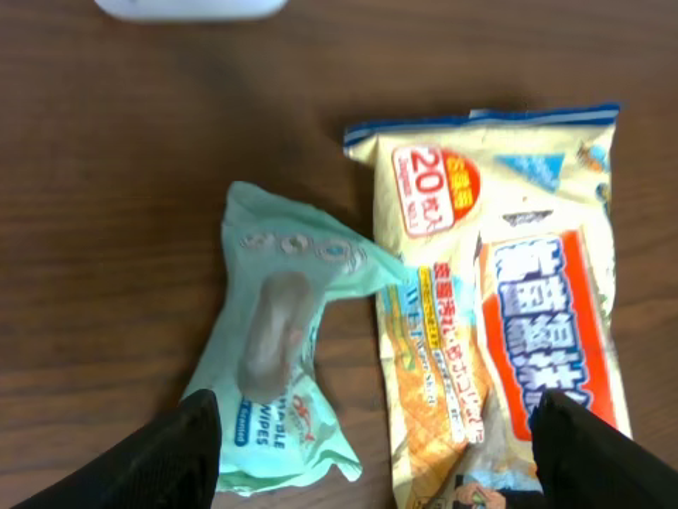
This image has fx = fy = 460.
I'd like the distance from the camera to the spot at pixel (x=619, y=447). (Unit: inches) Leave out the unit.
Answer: 2.6
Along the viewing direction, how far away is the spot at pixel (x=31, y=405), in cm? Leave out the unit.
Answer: 17.6
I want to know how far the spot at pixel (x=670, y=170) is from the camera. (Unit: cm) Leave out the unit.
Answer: 30.8
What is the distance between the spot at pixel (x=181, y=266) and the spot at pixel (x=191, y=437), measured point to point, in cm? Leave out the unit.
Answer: 12.5
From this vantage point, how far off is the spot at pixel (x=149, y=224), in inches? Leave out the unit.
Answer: 7.9
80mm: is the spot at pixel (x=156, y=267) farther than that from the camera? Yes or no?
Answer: yes
